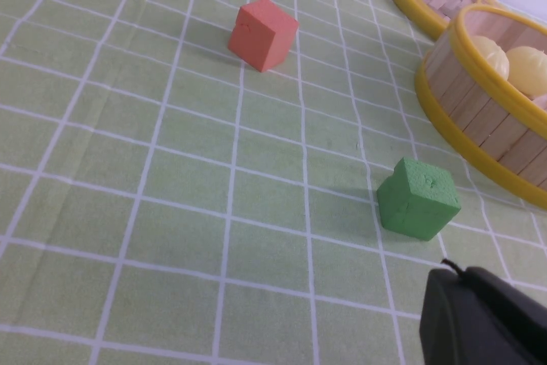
[request] Is the green cube more than 10 centimeters in width?
[1] Yes
[2] No
[reply] 2
[request] How far is the yellow bun at (532,65) from me, looking through this camera?
[1] 28 centimeters
[2] 44 centimeters
[reply] 2
[request] What depth does the camera see the green cube at?
[1] 40 centimeters
[2] 27 centimeters
[reply] 2
